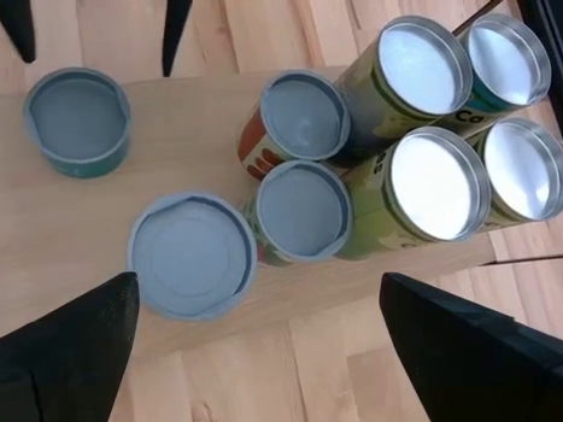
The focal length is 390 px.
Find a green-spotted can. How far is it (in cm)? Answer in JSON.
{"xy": [297, 211], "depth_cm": 24.3}
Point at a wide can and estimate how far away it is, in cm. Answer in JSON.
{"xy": [404, 85], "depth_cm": 23.1}
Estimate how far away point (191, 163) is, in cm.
28.8
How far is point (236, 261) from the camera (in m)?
0.199
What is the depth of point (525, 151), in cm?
24.7
